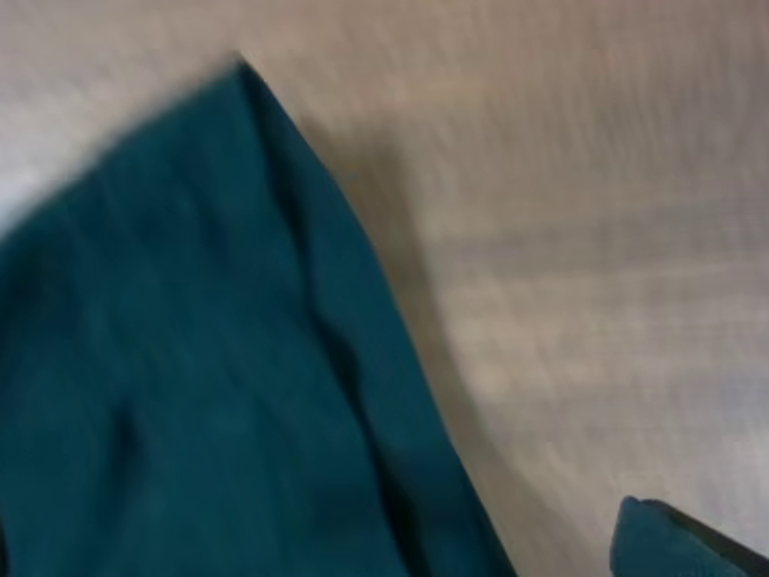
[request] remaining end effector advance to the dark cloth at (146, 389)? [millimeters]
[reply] 109 millimeters.
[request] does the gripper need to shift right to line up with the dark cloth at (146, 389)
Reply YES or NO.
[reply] NO.
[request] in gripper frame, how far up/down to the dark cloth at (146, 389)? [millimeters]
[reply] Down by 49 millimeters.
